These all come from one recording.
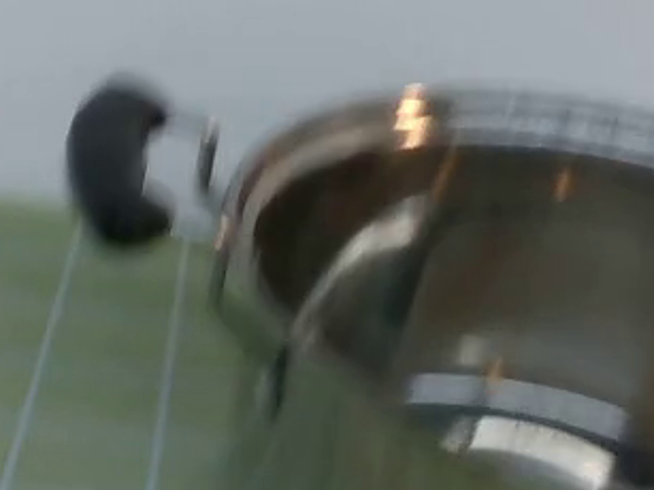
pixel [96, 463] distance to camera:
0.44 m
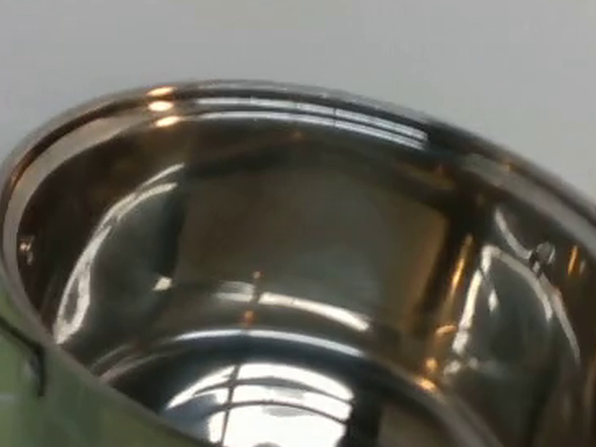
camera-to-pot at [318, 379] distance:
0.46 m
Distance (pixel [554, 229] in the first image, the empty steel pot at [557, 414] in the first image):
0.07 m
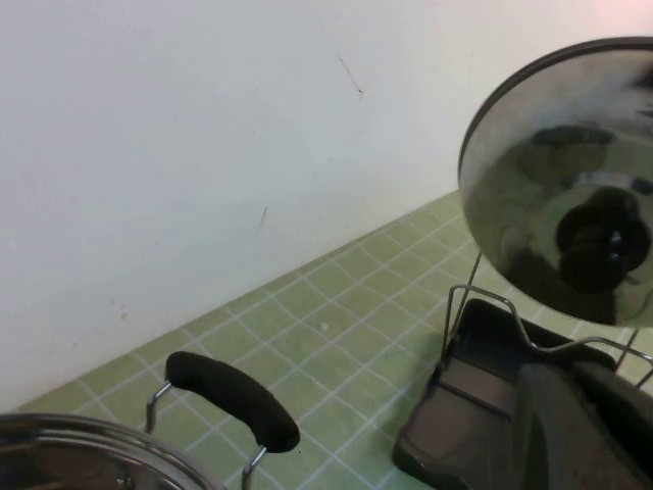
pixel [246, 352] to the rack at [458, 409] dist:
0.19 m
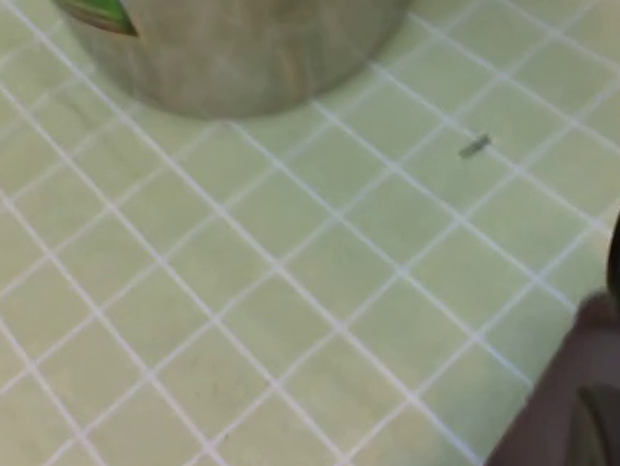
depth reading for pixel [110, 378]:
0.43 m
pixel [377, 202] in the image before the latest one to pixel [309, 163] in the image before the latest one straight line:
0.16 m
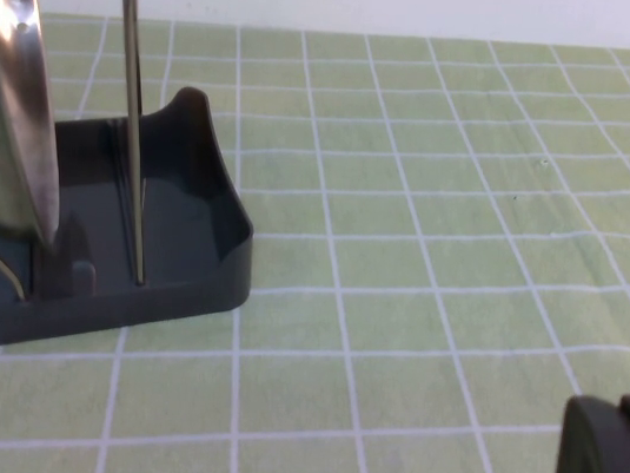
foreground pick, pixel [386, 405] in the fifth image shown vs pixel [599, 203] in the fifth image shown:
pixel [386, 405] in the fifth image shown
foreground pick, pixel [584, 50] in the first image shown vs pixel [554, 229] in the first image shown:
pixel [554, 229] in the first image shown
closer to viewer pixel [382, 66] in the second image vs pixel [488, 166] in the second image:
pixel [488, 166] in the second image
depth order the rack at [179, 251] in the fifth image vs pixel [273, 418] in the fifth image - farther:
the rack at [179, 251] in the fifth image
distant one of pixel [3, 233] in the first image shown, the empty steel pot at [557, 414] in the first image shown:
pixel [3, 233] in the first image shown
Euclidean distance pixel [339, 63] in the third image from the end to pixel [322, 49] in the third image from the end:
0.03 m
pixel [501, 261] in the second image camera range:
0.42 m
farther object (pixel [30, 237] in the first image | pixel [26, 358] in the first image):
pixel [30, 237] in the first image
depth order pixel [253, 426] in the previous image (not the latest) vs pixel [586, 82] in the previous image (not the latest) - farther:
pixel [586, 82] in the previous image (not the latest)
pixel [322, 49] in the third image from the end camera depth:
0.51 m
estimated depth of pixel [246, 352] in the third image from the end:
0.55 m
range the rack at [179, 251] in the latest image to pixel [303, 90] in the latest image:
0.21 m
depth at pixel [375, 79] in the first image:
0.57 m
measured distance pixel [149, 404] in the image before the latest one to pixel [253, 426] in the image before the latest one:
0.05 m
